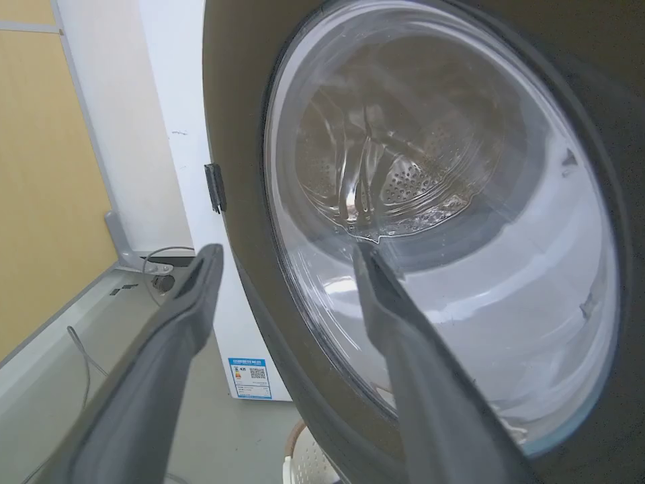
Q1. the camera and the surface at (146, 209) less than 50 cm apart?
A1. no

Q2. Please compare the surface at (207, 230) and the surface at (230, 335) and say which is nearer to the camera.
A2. the surface at (207, 230)

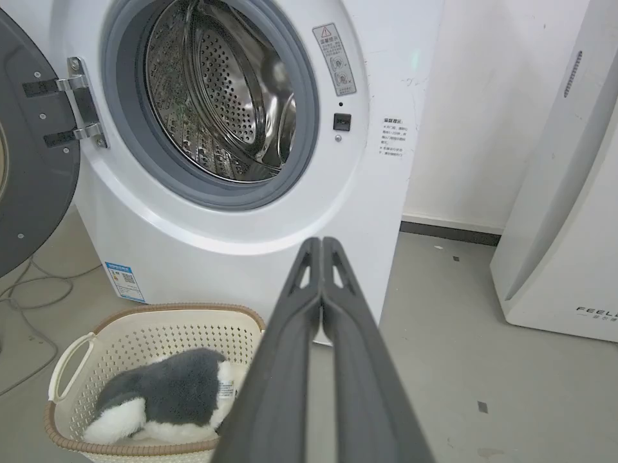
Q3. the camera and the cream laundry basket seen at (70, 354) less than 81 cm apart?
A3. yes

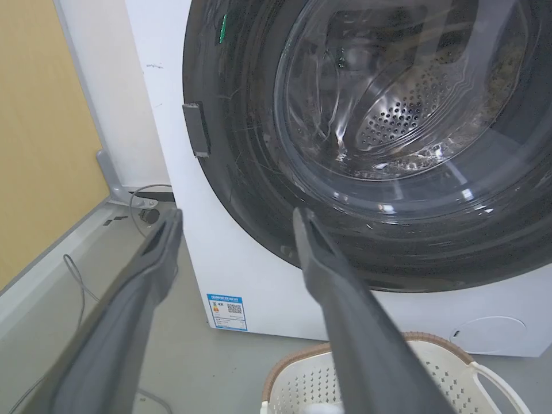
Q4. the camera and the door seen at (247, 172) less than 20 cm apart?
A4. no

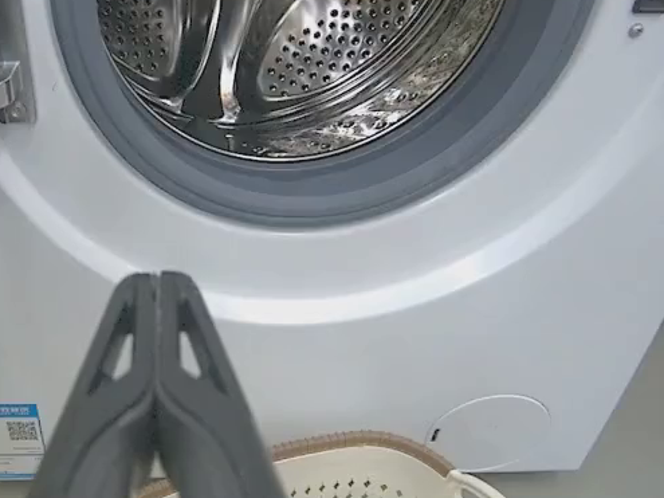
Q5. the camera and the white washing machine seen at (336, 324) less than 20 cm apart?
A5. no

